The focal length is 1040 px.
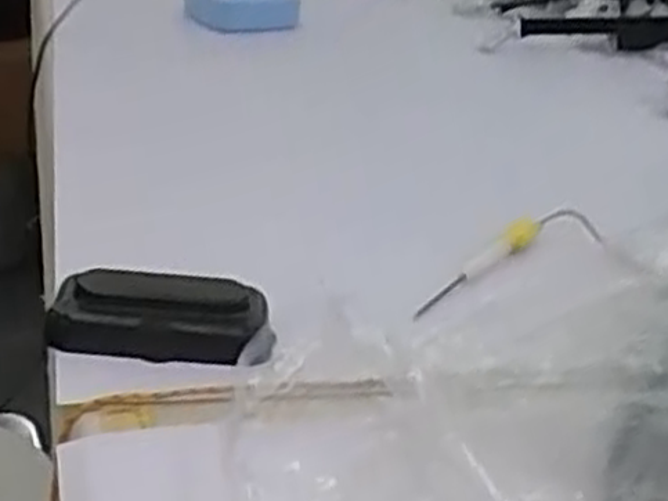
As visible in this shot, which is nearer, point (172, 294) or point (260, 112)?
point (172, 294)

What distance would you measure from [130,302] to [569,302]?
204 millimetres

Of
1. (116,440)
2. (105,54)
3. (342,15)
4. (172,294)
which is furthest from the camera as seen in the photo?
(342,15)

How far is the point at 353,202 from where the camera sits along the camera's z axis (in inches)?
43.81

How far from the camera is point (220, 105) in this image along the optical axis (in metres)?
1.080

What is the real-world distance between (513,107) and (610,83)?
9.1cm

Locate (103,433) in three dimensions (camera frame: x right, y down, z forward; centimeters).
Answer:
(-10.1, 8.0, 44.5)

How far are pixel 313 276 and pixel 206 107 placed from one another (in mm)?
219

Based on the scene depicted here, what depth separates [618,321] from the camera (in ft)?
1.462

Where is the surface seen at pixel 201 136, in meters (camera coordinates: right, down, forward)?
(-0.141, -0.121, 1.100)

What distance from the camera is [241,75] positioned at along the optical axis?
106.7 cm

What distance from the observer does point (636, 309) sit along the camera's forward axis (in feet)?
1.448

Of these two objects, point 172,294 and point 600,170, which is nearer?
point 172,294

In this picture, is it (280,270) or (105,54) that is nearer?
(105,54)

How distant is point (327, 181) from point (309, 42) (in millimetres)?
150

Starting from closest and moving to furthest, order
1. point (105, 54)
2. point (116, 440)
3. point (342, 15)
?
1. point (116, 440)
2. point (105, 54)
3. point (342, 15)

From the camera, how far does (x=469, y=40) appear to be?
39.60 inches

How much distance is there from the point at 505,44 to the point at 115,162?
0.430 m

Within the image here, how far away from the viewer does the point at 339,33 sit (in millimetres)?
1094

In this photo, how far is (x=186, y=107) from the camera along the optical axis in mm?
1069

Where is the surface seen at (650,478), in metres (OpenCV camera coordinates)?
(0.115, 0.083, 0.384)

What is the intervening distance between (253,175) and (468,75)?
24.8 cm

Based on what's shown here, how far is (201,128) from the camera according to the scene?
1096mm
